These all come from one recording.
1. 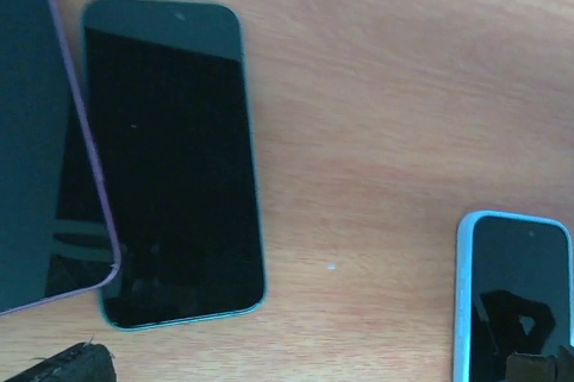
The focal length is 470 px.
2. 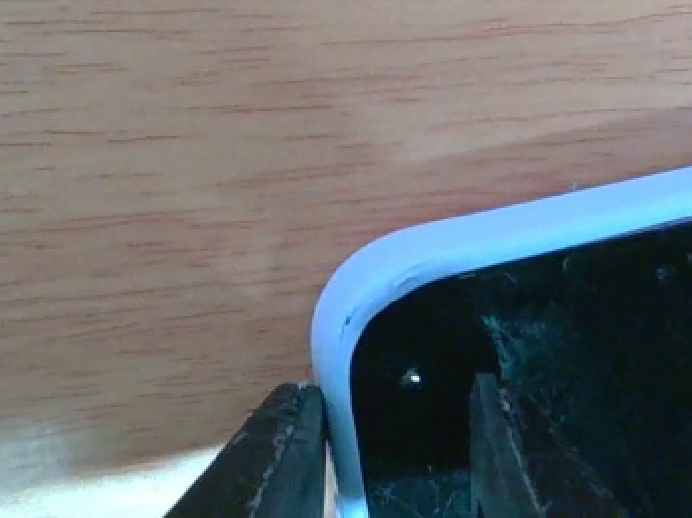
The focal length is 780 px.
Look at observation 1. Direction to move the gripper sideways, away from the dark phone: right.
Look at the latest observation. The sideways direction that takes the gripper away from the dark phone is left.
